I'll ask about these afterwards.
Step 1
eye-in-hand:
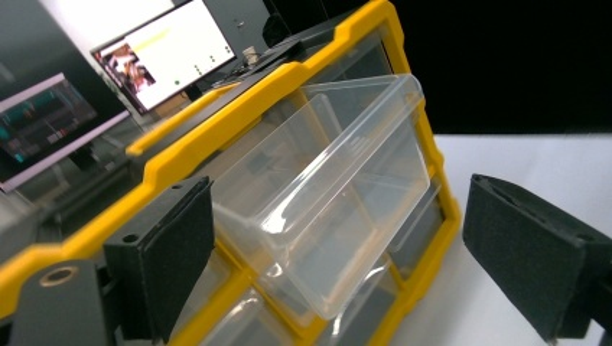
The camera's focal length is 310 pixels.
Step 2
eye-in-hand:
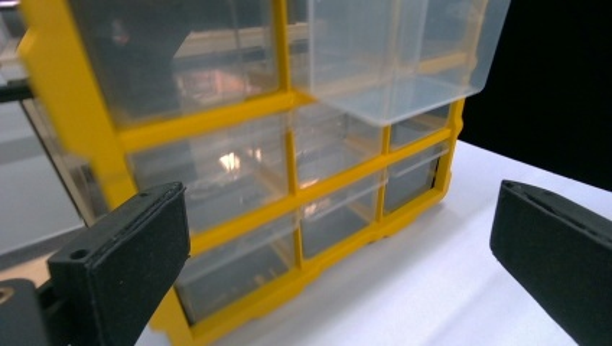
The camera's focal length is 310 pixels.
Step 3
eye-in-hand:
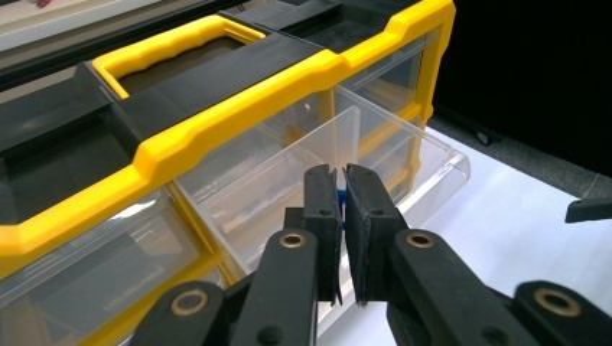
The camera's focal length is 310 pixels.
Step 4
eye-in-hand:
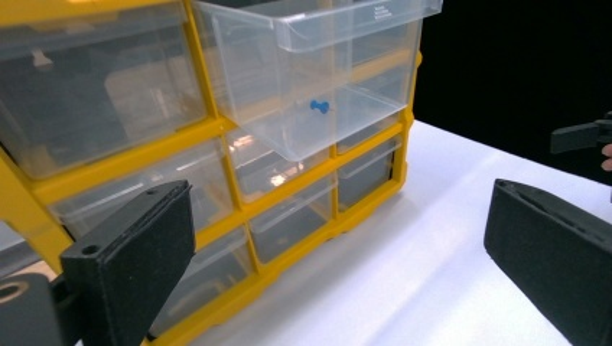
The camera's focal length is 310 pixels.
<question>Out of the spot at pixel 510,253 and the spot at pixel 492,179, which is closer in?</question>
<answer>spot at pixel 510,253</answer>
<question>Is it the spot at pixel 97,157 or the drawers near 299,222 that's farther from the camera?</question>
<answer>drawers near 299,222</answer>
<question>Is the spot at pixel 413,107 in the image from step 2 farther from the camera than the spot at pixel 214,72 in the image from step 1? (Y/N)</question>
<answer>N</answer>
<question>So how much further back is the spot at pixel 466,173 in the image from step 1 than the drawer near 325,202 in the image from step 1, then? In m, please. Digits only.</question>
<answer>0.37</answer>
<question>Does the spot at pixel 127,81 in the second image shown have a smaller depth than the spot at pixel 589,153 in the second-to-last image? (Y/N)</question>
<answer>Y</answer>
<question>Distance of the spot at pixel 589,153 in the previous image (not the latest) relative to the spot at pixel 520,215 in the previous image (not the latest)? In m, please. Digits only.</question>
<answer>0.93</answer>
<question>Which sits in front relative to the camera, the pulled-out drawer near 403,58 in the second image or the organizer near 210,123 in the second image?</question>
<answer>pulled-out drawer</answer>
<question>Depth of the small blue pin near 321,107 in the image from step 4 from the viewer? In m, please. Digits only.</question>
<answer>0.18</answer>
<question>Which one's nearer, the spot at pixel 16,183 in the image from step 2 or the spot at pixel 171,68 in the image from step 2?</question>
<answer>spot at pixel 171,68 in the image from step 2</answer>
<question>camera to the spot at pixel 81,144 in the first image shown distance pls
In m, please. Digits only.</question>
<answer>1.58</answer>
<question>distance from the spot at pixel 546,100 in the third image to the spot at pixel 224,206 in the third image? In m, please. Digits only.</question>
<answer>1.26</answer>
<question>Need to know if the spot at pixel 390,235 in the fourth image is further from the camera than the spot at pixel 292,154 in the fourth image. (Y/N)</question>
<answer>Y</answer>
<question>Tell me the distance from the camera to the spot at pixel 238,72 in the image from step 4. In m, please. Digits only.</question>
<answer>0.19</answer>
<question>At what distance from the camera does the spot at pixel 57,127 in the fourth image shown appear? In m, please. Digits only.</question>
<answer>0.18</answer>
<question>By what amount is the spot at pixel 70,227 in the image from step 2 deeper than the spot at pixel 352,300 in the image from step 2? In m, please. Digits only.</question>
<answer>0.93</answer>
